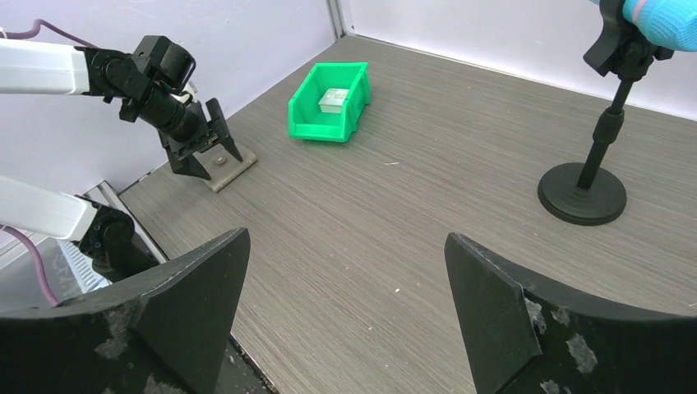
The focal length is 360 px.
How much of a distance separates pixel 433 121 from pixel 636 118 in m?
0.330

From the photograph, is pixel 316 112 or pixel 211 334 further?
pixel 316 112

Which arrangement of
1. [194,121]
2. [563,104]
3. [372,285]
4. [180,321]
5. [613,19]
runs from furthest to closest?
1. [563,104]
2. [194,121]
3. [372,285]
4. [613,19]
5. [180,321]

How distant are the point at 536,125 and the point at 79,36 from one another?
2.701 ft

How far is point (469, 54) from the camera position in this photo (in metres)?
0.790

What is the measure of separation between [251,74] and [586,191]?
0.769 meters

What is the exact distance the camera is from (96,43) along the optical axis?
0.649 meters

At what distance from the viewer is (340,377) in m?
0.423

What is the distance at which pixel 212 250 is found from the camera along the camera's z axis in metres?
0.116

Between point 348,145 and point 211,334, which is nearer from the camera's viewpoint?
point 211,334

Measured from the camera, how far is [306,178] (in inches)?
25.53

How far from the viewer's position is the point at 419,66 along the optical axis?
0.807 metres

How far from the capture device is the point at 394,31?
0.903 meters

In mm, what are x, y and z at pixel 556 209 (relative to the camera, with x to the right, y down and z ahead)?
(287, 16, 493)

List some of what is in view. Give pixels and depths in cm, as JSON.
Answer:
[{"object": "holder", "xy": [237, 168], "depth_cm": 68.6}, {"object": "mic stand", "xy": [582, 198], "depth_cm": 49.1}]

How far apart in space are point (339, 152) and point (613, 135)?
42.3 centimetres

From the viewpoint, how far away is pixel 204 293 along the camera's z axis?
10.7 centimetres

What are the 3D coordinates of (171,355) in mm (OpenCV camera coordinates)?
(-45, 39, 88)
